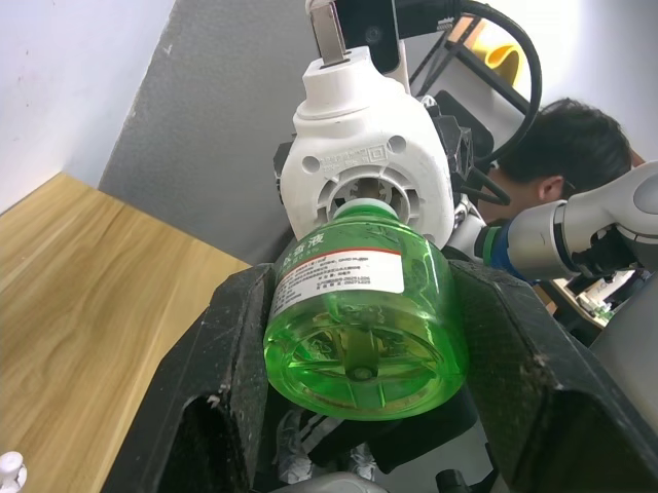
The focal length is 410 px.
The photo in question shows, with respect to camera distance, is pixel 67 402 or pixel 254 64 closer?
pixel 67 402

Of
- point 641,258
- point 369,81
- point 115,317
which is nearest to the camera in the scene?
point 369,81

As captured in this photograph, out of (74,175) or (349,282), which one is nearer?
(349,282)

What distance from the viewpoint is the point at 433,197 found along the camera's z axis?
125 mm

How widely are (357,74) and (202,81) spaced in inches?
25.29

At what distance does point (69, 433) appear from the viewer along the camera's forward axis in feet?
0.994

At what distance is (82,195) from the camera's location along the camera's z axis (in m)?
0.521

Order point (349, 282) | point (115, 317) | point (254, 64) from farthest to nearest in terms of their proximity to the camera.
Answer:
point (254, 64)
point (115, 317)
point (349, 282)

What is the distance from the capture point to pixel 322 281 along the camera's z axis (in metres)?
0.080

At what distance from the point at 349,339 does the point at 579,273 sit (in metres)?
0.282

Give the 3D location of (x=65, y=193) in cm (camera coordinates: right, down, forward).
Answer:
(-32.5, -6.0, 50.4)

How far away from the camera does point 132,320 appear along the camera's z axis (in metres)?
0.414

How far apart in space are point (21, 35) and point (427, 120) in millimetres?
315

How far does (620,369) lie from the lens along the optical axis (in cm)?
24.0

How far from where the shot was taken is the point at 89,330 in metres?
0.378

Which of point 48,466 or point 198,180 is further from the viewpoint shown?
point 198,180

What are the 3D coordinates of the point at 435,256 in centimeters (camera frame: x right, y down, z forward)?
(2.3, 0.3, 9.0)

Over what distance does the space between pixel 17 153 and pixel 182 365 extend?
434 millimetres

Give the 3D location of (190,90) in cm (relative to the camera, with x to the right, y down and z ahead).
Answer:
(-23.3, -25.3, 68.8)

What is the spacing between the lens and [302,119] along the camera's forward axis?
4.98 inches

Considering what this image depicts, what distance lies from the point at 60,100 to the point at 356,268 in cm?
45.4

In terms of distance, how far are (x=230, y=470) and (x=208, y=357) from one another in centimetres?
1.9

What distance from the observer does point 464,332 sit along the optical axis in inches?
3.33
